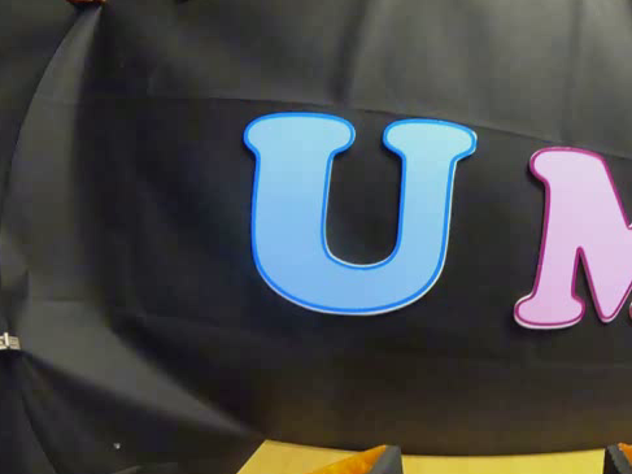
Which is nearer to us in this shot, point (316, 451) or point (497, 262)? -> point (497, 262)
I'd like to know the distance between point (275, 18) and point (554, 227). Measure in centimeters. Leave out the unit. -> 59
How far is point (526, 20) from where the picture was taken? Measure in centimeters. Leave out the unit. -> 52
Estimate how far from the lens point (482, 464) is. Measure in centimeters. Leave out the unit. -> 56
